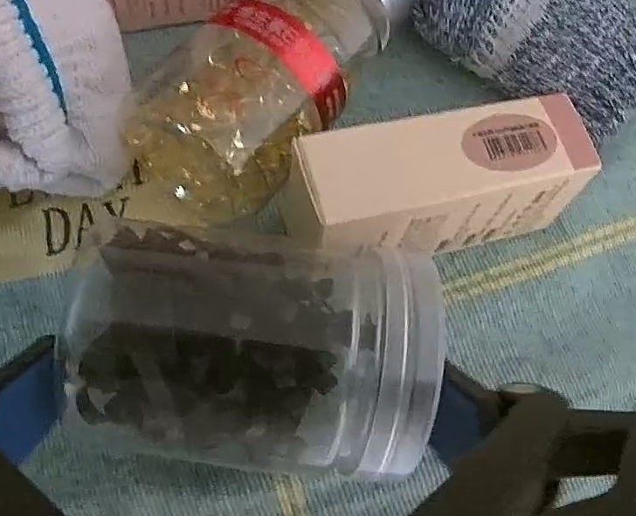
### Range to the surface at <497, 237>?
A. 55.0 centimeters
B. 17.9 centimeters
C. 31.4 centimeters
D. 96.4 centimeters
B

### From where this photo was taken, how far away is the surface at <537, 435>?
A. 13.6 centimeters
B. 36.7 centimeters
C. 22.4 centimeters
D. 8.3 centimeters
D

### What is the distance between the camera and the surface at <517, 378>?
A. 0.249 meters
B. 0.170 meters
B

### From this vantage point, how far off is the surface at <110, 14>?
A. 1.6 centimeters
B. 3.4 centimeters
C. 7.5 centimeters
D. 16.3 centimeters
D

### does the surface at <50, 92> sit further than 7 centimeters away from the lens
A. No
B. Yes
B

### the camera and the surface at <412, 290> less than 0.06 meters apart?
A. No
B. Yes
A

